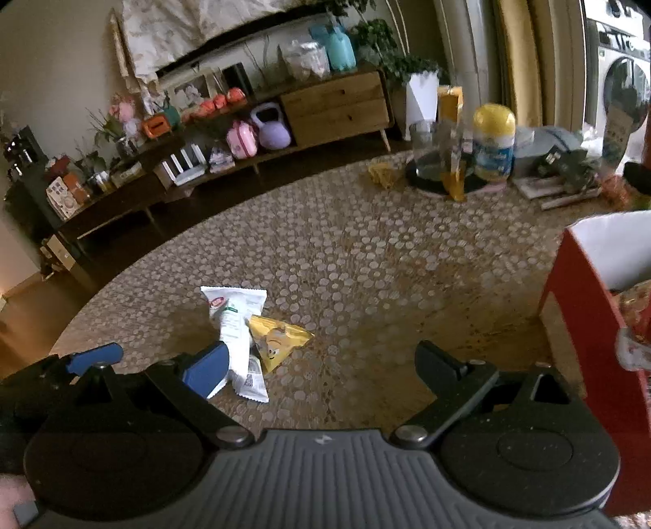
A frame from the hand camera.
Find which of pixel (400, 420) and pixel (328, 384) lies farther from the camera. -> pixel (328, 384)
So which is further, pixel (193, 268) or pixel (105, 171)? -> pixel (105, 171)
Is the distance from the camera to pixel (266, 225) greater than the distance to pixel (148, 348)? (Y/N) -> Y
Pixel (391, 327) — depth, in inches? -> 11.2
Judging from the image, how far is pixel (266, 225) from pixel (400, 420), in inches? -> 13.6
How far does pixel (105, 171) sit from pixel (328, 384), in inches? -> 84.3
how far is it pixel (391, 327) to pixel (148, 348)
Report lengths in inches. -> 12.3
